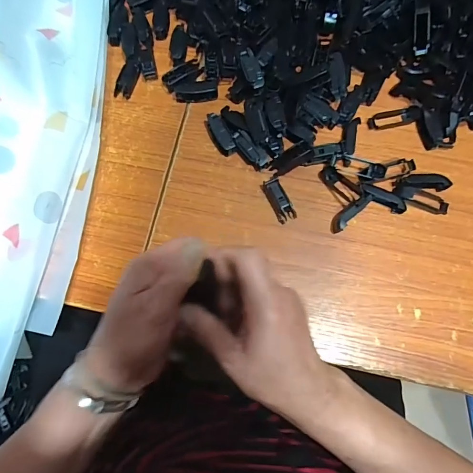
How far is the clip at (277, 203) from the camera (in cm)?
37.0
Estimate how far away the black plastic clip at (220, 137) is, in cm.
39.2
